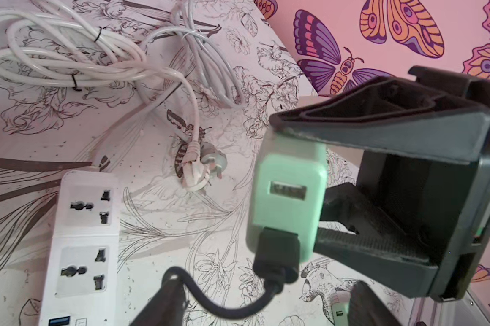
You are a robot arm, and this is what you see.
The range from the camera to the stiff plug seen at x=276, y=257 is 3.7 inches.
The gripper-frame vertical offset from the gripper line to the stiff plug seen at x=276, y=257 comes out to 0.4 inches up.
The lateral offset of the stiff plug seen at x=276, y=257 from the gripper fingertips is 0.1 inches to the right.
